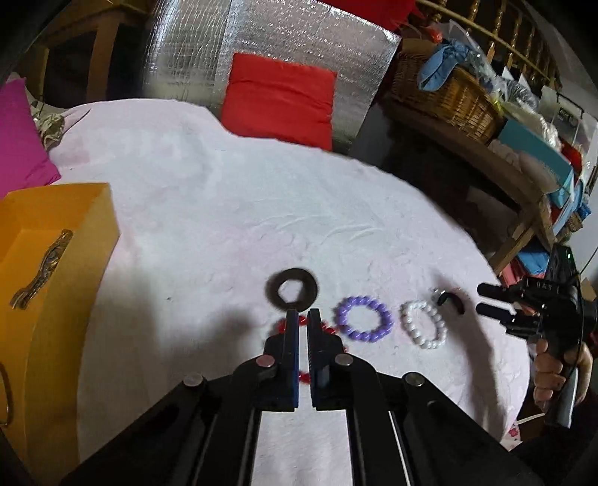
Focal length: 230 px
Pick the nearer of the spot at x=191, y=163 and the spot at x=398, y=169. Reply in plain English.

The spot at x=191, y=163 is nearer the lens.

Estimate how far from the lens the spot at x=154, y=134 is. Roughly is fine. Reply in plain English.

It's about 0.35 meters away.

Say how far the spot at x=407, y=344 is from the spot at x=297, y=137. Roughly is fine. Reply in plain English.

Roughly 0.67 meters in a straight line.

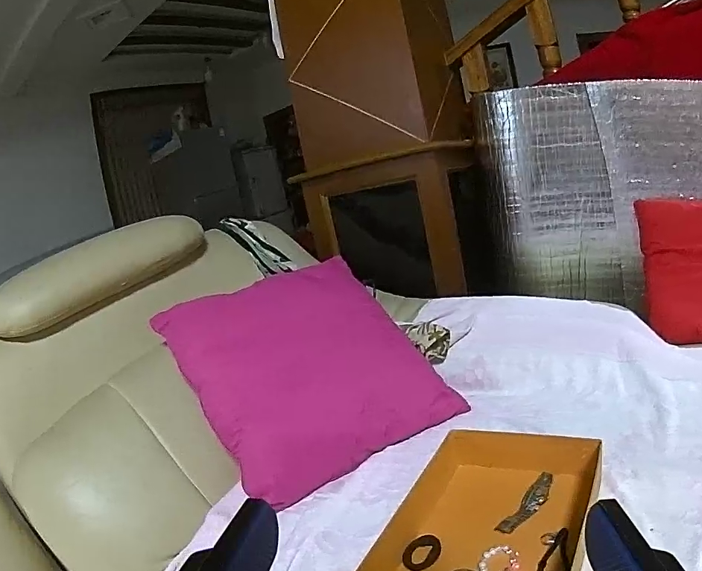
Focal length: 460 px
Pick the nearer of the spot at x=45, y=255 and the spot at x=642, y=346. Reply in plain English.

The spot at x=642, y=346 is nearer the lens.

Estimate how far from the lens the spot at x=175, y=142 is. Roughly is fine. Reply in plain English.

It's about 4.11 meters away.

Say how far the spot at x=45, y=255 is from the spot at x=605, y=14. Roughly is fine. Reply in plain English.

Roughly 5.48 meters in a straight line.

